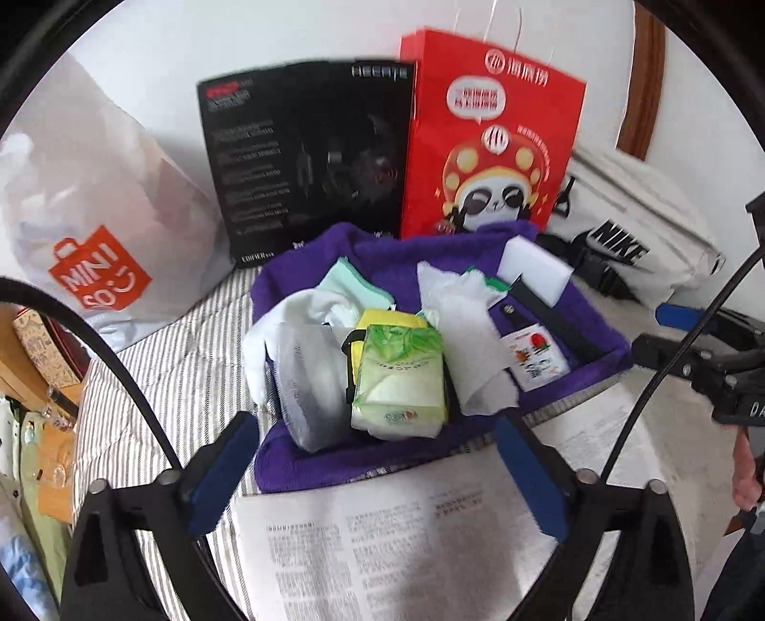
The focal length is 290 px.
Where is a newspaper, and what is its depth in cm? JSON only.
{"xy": [442, 540], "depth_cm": 16.2}
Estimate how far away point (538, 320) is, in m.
0.291
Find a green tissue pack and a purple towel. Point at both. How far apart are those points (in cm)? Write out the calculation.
Green tissue pack: pixel (399, 400), depth ≈ 16.5 cm
Purple towel: pixel (383, 262), depth ≈ 31.5 cm
Difference across the image ≈ 11.6 cm
Depth difference = 31.5 - 16.5 = 15.0 cm
Straight-line distance = √(difference across the image² + depth difference²) = √(11.6² + 15.0²) = 19.0 cm
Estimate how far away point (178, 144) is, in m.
0.247
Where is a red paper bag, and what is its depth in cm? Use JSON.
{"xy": [495, 119], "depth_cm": 24.7}
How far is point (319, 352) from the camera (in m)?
0.215
